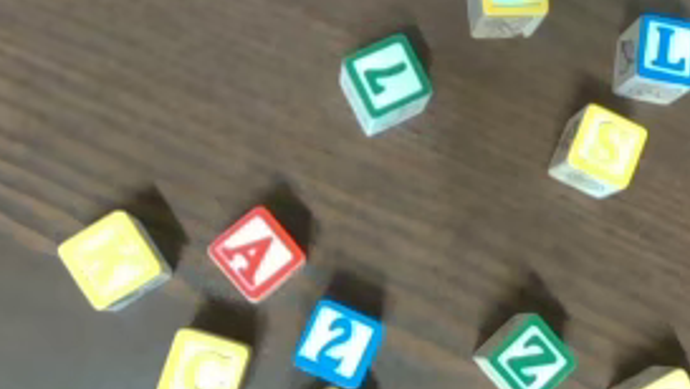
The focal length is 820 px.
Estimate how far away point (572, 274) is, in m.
0.389
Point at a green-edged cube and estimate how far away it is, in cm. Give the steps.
Position in the image: (382, 71)
Endpoints: (348, 101), (424, 66)
Size in the image = √((424 - 348)² + (101 - 66)²) = 84 px
Real size ≈ 3.6 cm
Distance = focal length · real size / size in the image = 820 · 3.6 / 84 = 35.1 cm
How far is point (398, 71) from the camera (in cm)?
35.1
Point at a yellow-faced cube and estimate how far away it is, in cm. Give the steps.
Position in the image: (115, 261)
Endpoints: (92, 226), (137, 297)
Size in the image = √((137 - 92)² + (297 - 226)²) = 84 px
Real size ≈ 3.3 cm
Distance = focal length · real size / size in the image = 820 · 3.3 / 84 = 32.2 cm
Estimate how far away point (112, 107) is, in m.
0.360
